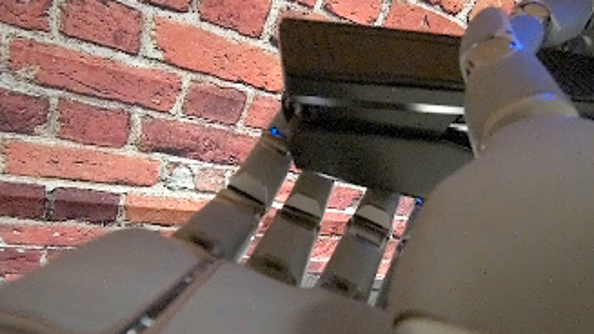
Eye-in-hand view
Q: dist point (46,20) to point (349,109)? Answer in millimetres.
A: Close to 530 mm.
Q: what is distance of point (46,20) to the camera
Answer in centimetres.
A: Maybe 54.4 cm.
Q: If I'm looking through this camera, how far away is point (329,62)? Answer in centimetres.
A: Maybe 12.8 cm.
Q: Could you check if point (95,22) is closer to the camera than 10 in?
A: No.
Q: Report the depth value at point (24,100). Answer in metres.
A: I'd estimate 0.591 m.
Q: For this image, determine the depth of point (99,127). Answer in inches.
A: Maybe 25.0 in.
